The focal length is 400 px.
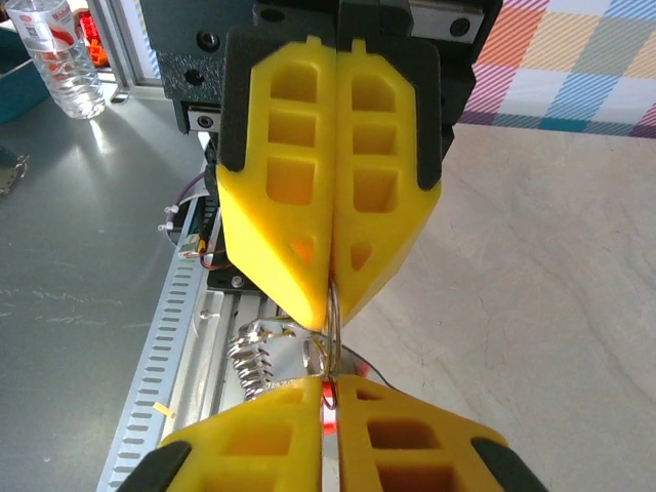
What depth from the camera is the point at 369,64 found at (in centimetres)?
9.5

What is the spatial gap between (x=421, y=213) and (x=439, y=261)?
428mm

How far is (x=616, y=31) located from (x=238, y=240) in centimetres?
76.4

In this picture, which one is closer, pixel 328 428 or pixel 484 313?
pixel 328 428

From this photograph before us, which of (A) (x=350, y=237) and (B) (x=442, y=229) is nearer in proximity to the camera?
(A) (x=350, y=237)

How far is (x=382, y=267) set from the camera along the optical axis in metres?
0.085

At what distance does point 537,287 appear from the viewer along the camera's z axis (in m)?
0.484

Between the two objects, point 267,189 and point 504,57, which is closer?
point 267,189

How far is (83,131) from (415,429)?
68.1 centimetres

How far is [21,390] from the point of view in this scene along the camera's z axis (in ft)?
1.231

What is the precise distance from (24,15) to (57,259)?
30.6 cm

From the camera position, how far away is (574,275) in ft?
1.636

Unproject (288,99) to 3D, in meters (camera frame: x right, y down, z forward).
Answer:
(-0.008, -0.035, 0.096)

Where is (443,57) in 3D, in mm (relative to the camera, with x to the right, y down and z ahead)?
(39, -61, 130)

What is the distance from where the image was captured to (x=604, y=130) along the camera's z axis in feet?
2.441

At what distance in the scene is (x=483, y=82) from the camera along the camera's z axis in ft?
2.225

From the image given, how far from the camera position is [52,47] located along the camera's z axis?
1.727 feet
